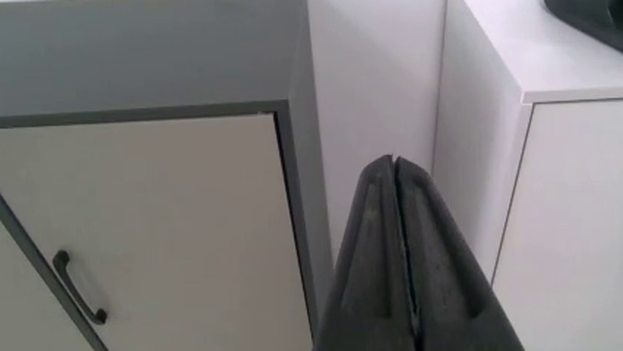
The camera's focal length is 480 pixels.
the spot at (72, 323) camera depth - 51.8cm
the spot at (157, 348) camera depth - 54.6cm
the spot at (32, 285) camera depth - 47.9cm
the spot at (271, 329) camera depth - 52.3cm
